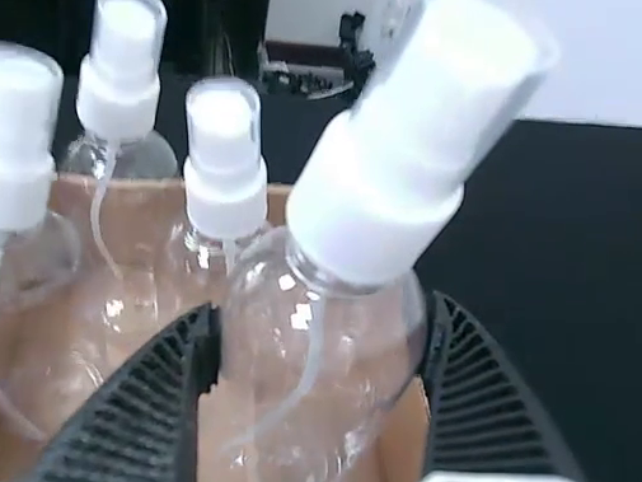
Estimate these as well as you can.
Estimate how far from the lens the spot at (493, 262) is. (in inches)
12.9
What is the depth value of the spot at (632, 275) in inches?
13.3
Tell me if the spot at (566, 196) is nearer to the camera than 7 inches.
no
The spot at (535, 192) is how far from the camera in inches?
14.8
